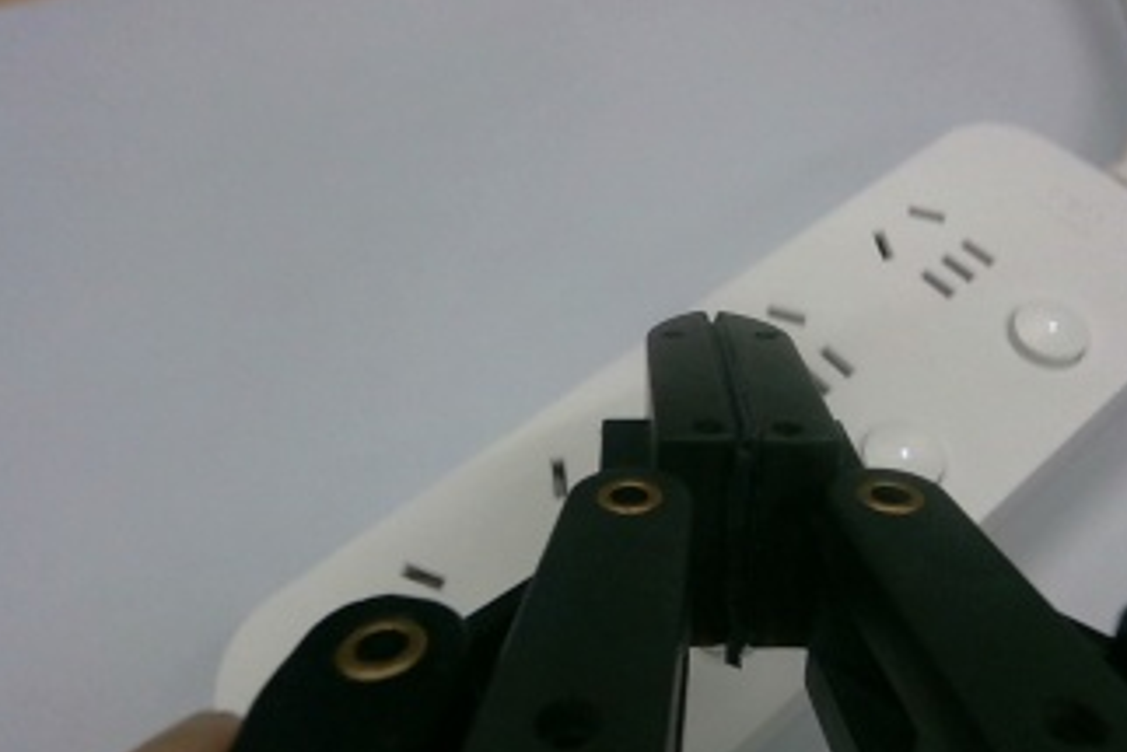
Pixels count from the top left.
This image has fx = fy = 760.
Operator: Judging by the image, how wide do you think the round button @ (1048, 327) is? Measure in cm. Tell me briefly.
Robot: The width across the round button @ (1048, 327) works out to 1.4 cm.
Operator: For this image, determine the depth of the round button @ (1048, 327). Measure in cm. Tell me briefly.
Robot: The round button @ (1048, 327) lies at roughly 15.1 cm from the camera.
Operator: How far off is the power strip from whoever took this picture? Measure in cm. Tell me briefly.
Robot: The power strip lies at roughly 15.9 cm from the camera.
